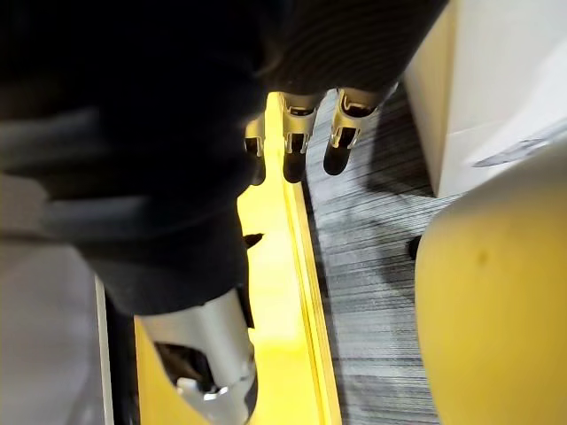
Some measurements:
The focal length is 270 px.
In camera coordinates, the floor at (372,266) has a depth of 58.5 centimeters.
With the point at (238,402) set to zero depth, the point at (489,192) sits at 4.9 centimeters.
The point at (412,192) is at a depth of 54.8 centimeters.
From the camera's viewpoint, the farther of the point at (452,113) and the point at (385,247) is the point at (385,247).
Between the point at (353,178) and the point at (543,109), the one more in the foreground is the point at (543,109).
